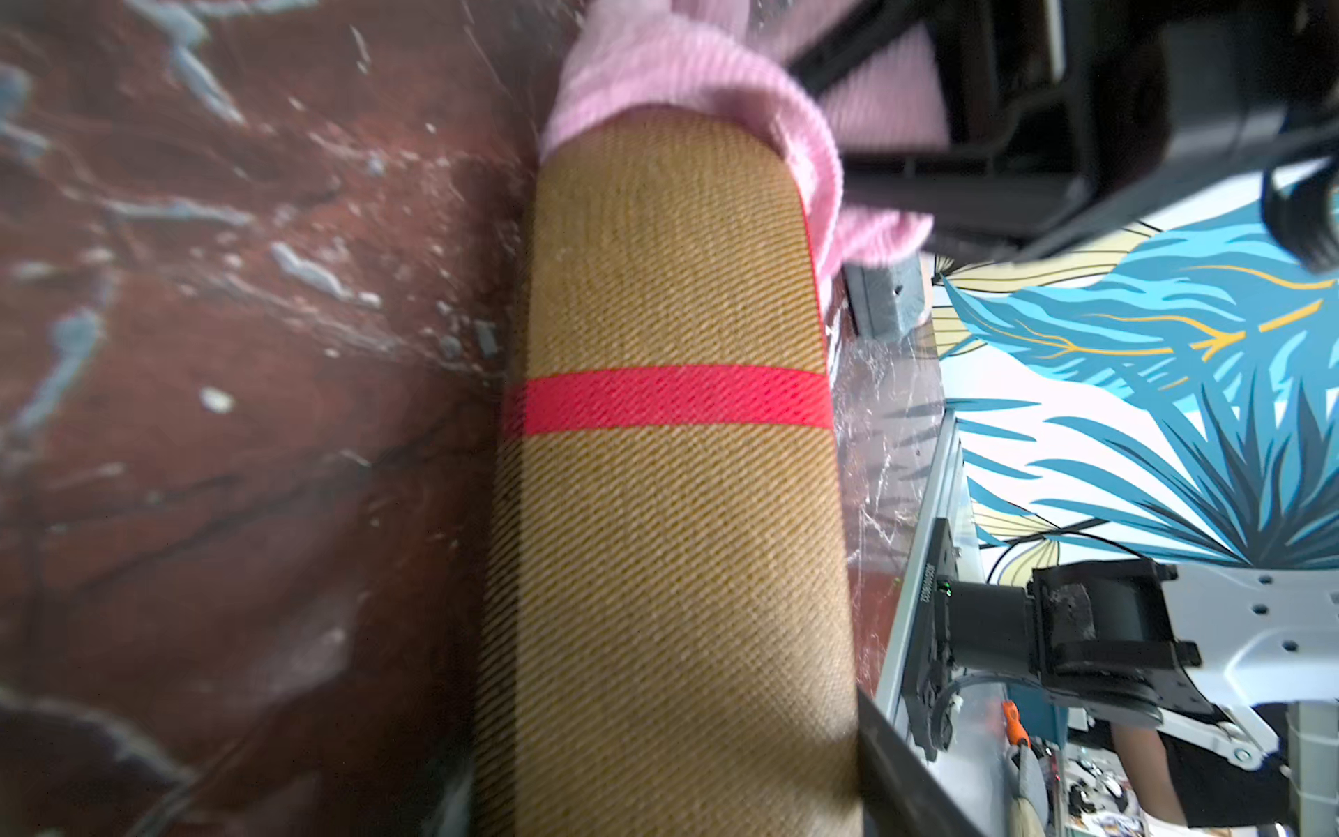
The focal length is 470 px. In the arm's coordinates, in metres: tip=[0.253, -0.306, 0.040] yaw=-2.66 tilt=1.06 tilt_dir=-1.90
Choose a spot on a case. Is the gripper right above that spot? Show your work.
Case: pixel (674, 507)
Where the gripper would land: (576, 654)
Error right in the image ≈ -0.021 m (measured parallel to the ground, though from here the point appears right of the landing spot)
Error up in the image ≈ 0.033 m
Image right, in the arm's axes = (cos(yaw), sin(yaw)) = (cos(-2.66), sin(-2.66)) = (-0.886, -0.463)
Image up, in the arm's axes = (-sin(yaw), cos(yaw)) = (0.463, -0.886)
Move = error right · image right + error up · image up = -0.021 · (-0.886, -0.463) + 0.033 · (0.463, -0.886) = (0.034, -0.020) m
Target = tip + move = (0.253, -0.306) + (0.034, -0.020) = (0.287, -0.326) m
Length of the move = √(0.034² + (-0.020)²) = 0.039 m
Lined up (within 0.02 m)? 0.039 ≥ 0.02, so no
